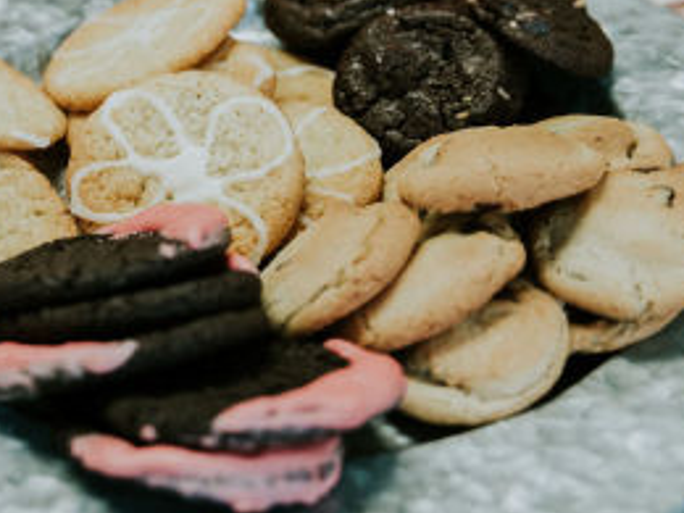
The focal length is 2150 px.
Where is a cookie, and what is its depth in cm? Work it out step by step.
Position in the image: (264, 401)
Edges: (103, 424), (403, 377)
Size in pixels = sqrt((403 - 103)^2 + (424 - 377)^2) = 304 px
Real size ≈ 7.2 cm
Distance from the camera = focal length * real size / size in pixels = 2150 * 7.2 / 304 = 50.9 cm
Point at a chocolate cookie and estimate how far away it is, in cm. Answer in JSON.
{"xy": [111, 356], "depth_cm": 51.2}
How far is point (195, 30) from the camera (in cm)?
64.3
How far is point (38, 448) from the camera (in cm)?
52.1
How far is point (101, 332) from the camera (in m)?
0.52
